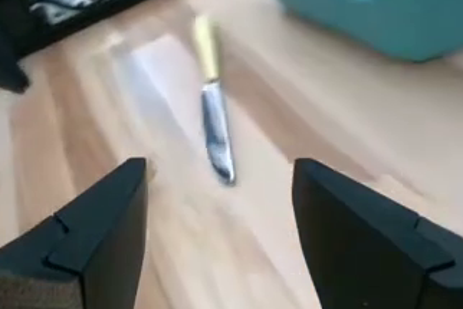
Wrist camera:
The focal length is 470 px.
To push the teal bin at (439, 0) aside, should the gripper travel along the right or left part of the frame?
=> right
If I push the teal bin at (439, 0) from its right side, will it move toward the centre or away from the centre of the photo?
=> toward the centre
